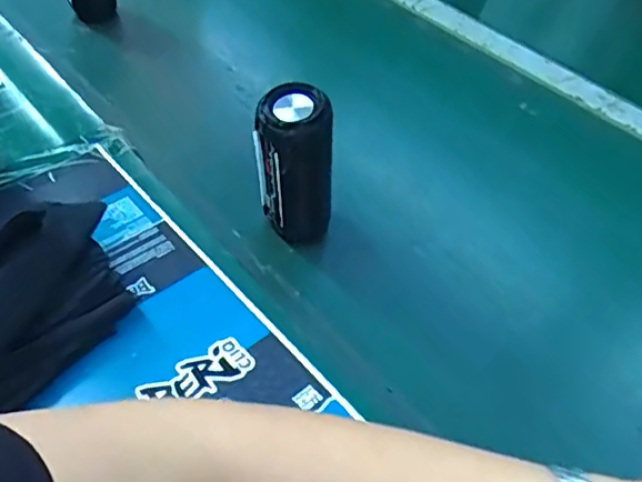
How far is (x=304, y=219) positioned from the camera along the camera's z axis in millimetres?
563

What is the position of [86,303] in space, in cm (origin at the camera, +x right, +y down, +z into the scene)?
(-17.7, 4.7, 47.3)

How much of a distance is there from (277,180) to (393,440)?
285mm

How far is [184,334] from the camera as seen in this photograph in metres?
0.493

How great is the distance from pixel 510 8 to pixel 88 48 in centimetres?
83.0

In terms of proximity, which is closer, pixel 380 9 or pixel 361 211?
pixel 361 211

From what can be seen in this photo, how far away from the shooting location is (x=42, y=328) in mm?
445

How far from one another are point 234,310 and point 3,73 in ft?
1.458

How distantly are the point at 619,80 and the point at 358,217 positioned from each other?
613mm

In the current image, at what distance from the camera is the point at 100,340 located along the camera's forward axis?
478 millimetres

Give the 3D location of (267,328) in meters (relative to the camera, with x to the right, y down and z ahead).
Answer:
(-0.043, 0.069, 0.499)

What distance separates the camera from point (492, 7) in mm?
1236

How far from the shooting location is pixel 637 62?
0.947 meters

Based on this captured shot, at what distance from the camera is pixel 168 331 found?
0.496m

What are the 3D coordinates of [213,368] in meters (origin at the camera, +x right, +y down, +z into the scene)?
(-0.082, 0.097, 0.479)

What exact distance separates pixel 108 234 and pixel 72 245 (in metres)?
0.063

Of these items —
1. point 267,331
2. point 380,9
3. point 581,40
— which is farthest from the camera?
point 581,40

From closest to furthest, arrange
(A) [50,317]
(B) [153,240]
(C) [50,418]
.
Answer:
(C) [50,418]
(A) [50,317]
(B) [153,240]

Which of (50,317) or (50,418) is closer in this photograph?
(50,418)

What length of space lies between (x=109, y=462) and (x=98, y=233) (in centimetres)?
32.5

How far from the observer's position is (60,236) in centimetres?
48.0

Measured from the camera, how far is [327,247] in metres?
0.580

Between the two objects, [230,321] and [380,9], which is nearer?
[230,321]
